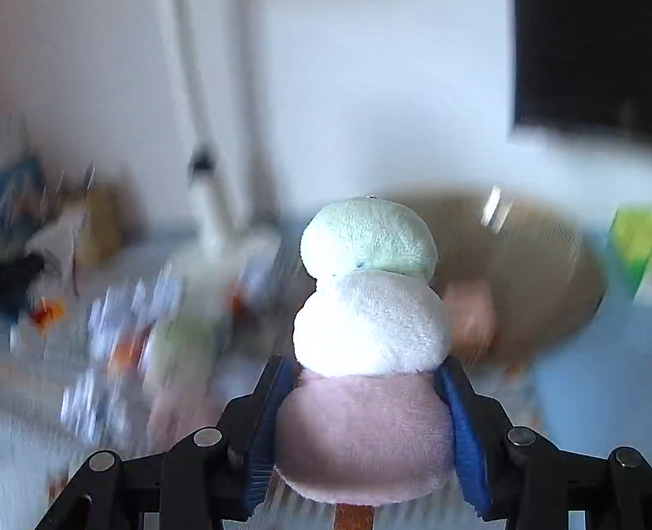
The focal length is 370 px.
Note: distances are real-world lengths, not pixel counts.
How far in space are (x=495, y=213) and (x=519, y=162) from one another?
110 mm

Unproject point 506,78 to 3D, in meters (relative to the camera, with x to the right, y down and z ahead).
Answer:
(0.217, -0.231, 0.375)

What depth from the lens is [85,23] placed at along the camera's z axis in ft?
1.314

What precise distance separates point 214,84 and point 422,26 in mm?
277

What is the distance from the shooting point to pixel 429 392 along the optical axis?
0.326 feet

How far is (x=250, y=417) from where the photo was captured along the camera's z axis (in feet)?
0.281

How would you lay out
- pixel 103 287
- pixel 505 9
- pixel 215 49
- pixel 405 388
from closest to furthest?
pixel 405 388 → pixel 505 9 → pixel 215 49 → pixel 103 287

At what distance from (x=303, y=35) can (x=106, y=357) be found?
43.4 centimetres

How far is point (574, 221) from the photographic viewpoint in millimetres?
459

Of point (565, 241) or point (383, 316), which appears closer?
point (383, 316)

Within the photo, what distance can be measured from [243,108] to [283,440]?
0.456 m

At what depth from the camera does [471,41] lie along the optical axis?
14.21 inches

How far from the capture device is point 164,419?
22.8cm

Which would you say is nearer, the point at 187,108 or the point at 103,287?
the point at 187,108

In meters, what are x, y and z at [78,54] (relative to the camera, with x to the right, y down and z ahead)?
(-0.410, -0.335, 0.429)

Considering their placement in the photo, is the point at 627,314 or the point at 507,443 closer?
the point at 507,443

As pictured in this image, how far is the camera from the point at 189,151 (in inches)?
16.68

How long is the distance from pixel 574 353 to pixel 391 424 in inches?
10.93

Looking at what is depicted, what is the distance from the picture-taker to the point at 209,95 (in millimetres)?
452

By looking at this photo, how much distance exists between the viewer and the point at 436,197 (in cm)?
41.6

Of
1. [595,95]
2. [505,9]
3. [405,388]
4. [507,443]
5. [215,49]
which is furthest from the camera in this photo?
[215,49]

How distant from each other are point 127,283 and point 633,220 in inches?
27.19

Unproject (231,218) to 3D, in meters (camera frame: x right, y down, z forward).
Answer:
(-0.124, -0.060, 0.478)
